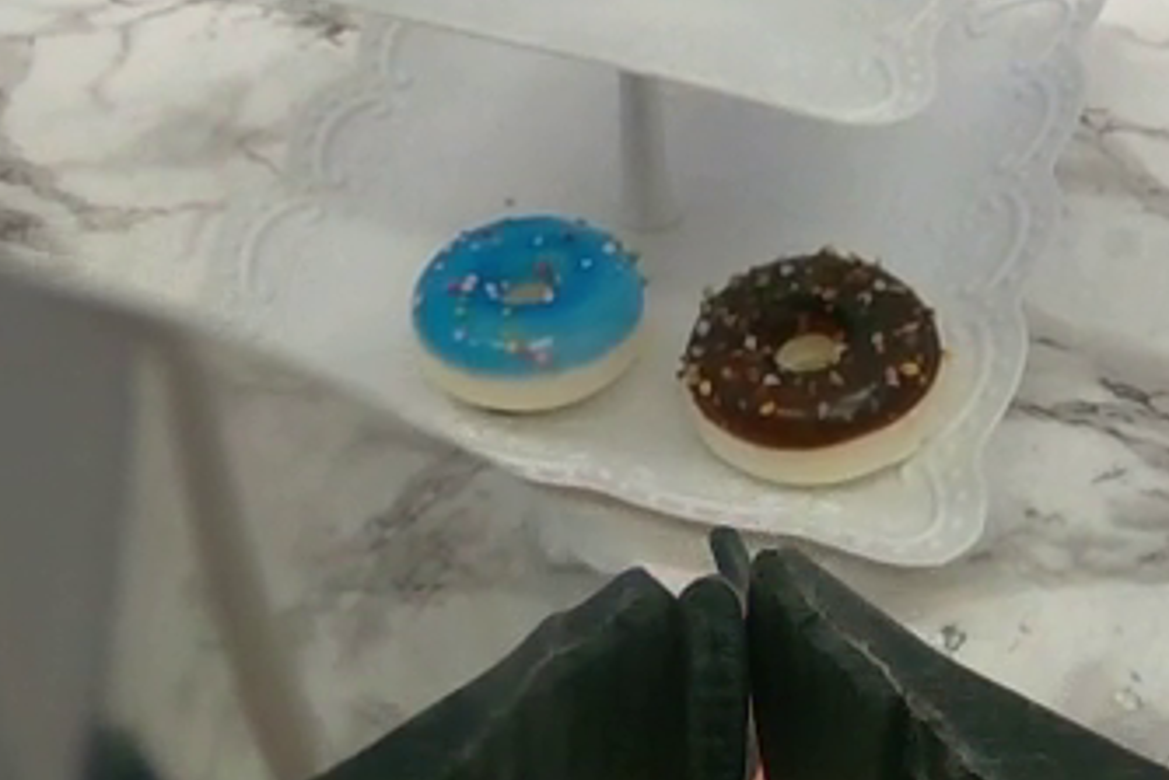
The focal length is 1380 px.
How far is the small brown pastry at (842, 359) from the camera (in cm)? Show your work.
True span ≈ 6.8 cm
Endpoints: (694, 409), (936, 329)
Span in the image = √((936 - 694)² + (409 - 329)²) = 255 px
Distance from the camera = focal length · true span / span in the image = 1380 · 6.8 / 255 = 36.8 cm
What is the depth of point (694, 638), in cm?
13.2
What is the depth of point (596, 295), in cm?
38.6
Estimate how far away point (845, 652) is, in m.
0.107
